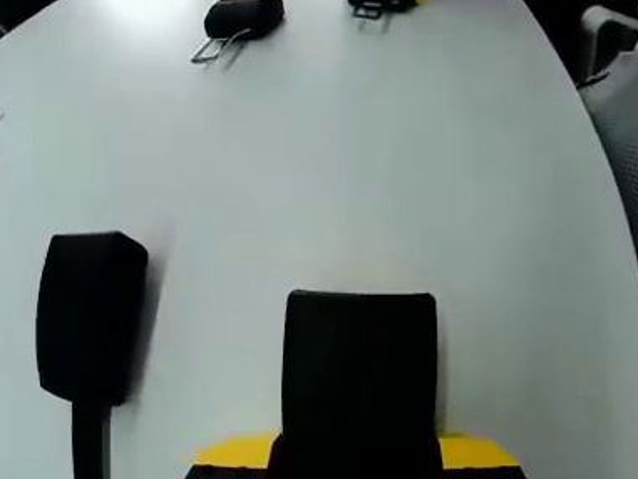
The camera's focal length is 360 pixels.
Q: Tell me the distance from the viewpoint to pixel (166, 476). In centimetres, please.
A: ~11.6 centimetres
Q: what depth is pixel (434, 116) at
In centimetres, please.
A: ~18.1 centimetres
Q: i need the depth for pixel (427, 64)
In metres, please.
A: ~0.202 metres
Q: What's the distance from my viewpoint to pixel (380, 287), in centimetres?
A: ~14.3 centimetres
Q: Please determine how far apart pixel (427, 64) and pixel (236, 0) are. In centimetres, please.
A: ~14.8 centimetres
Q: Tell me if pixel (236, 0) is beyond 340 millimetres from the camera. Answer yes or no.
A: no
